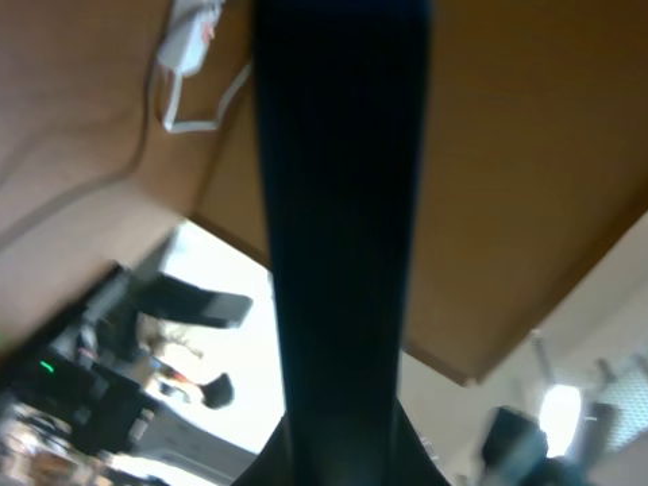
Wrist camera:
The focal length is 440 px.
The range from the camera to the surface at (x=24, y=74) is 31 centimeters.
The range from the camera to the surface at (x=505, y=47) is 73 centimeters.
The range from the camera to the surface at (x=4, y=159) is 34 centimeters.
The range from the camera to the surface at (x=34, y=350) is 54 centimeters.
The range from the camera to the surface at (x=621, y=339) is 225 centimeters.
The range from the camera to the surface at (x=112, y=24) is 37 centimeters.
